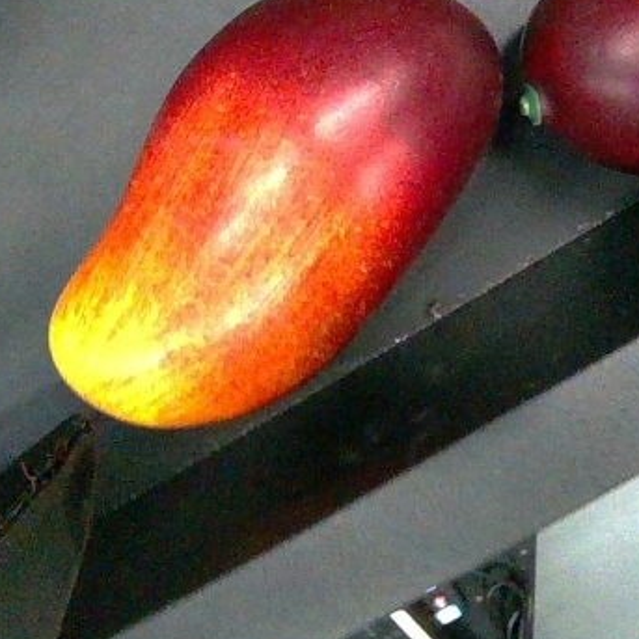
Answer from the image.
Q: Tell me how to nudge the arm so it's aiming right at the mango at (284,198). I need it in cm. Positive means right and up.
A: -1.8, 1.4
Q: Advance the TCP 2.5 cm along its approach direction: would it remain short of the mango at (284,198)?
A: yep
